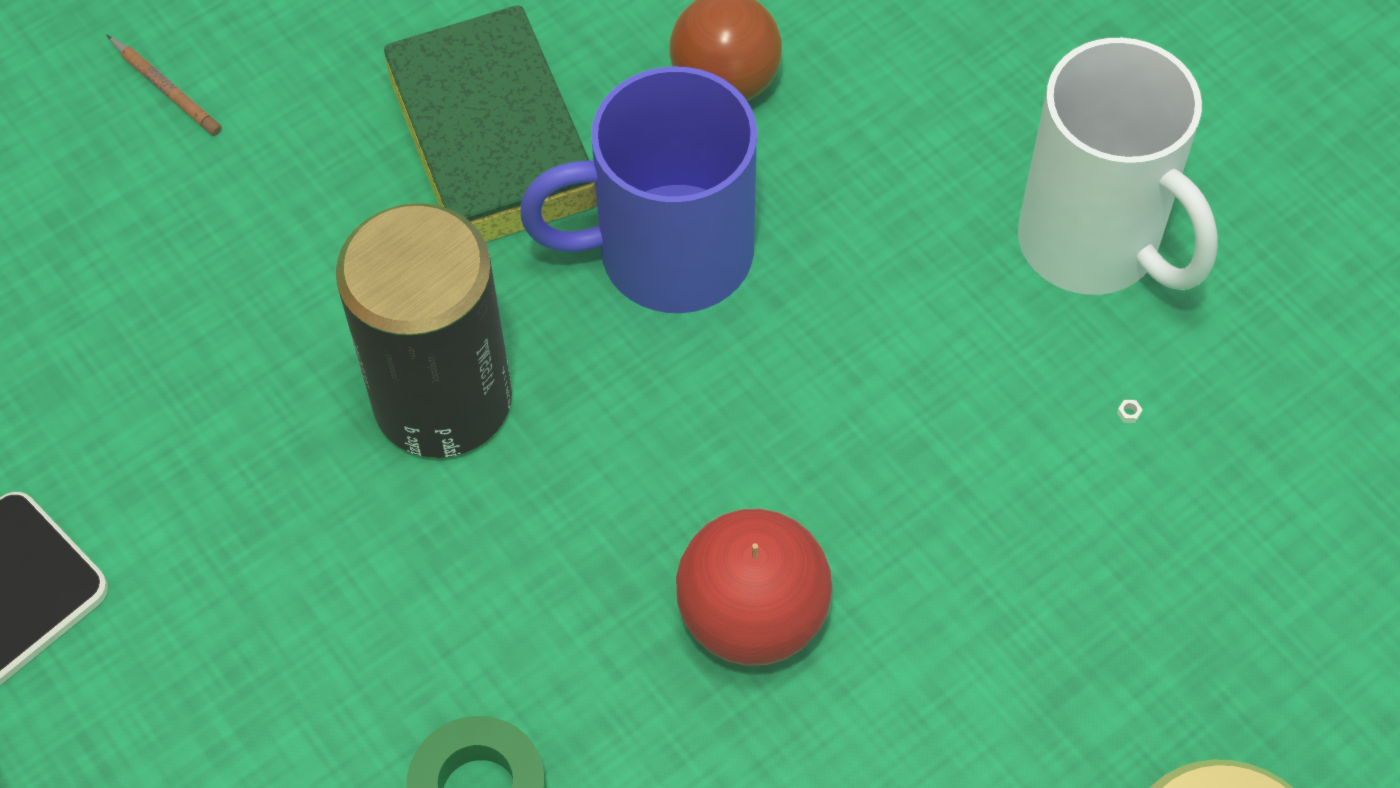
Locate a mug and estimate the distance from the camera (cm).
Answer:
(664, 156), 108.8 cm

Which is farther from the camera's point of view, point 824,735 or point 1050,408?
point 1050,408

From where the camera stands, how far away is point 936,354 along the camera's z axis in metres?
1.067

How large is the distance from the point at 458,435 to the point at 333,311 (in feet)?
0.353

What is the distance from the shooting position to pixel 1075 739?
0.972 meters

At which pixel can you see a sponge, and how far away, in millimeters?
(487, 119), 1101 millimeters

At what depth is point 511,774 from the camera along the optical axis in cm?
96.2

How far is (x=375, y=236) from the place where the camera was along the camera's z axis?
3.137ft

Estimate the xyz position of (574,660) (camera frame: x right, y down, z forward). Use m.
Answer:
(-0.056, 0.119, 0.992)

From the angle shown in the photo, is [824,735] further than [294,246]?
No

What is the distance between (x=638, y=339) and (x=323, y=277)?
0.159 m

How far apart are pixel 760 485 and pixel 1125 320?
0.198 metres

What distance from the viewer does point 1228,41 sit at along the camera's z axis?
1156 millimetres

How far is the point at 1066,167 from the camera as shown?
100.7 cm

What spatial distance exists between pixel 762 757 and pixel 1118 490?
0.210 meters

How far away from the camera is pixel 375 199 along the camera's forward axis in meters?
1.112

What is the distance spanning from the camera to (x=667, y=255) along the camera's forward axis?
103.4cm

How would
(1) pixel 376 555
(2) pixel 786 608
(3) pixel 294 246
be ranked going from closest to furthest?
(2) pixel 786 608 < (1) pixel 376 555 < (3) pixel 294 246

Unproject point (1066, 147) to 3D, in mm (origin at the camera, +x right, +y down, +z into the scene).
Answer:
(164, -110, 997)
